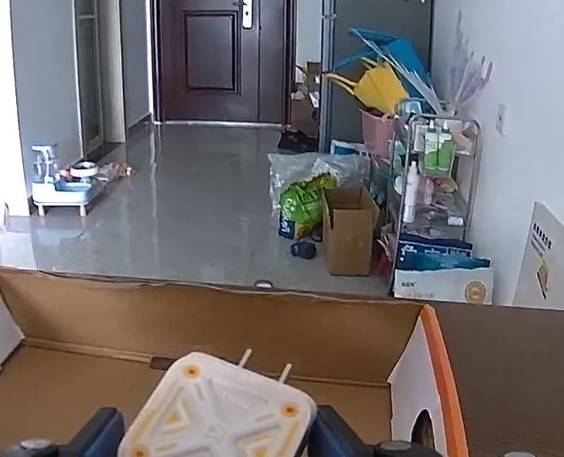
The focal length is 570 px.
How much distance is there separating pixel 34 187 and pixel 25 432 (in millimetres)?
2695

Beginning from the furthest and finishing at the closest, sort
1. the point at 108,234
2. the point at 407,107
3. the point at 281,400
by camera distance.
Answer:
1. the point at 108,234
2. the point at 407,107
3. the point at 281,400

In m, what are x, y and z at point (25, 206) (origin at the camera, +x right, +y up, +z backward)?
(-1.306, 0.130, -2.730)

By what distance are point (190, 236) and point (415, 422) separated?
7.786ft

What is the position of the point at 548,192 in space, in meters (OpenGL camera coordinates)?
(0.660, 0.101, -1.307)

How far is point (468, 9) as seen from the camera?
2038mm

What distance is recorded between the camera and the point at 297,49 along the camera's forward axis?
176.30 inches

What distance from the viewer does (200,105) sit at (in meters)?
4.696

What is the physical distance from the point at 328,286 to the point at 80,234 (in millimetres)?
1213

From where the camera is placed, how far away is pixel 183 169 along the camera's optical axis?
357.4cm

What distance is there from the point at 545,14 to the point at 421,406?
1.346 m

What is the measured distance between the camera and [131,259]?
239.5 centimetres

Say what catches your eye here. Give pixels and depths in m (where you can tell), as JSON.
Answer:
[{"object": "white-and-yellow cube plug", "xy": [215, 442], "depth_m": 0.118}, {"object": "open cardboard box", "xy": [215, 338]}]

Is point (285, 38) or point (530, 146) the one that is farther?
point (285, 38)

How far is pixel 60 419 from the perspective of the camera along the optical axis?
0.342 metres

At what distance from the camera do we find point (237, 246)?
8.351ft

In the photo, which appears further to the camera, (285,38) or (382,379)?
(285,38)

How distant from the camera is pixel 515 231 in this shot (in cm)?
151.0
